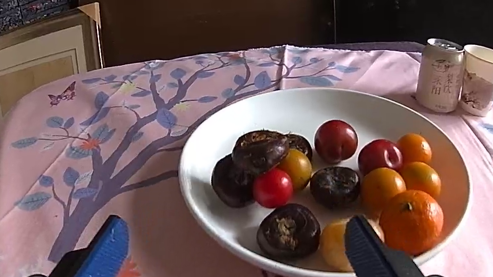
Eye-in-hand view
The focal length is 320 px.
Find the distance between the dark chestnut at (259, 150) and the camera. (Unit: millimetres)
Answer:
I'd say 223 millimetres.
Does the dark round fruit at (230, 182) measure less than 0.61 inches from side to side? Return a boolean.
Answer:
False
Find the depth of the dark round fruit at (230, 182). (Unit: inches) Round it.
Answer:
Roughly 9 inches.
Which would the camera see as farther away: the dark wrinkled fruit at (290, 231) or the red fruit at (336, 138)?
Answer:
The red fruit is deeper.
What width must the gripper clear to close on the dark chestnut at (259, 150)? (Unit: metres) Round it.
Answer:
Roughly 0.04 metres.
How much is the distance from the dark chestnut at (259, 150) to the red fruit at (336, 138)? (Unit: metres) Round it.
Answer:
Roughly 0.09 metres in a straight line.
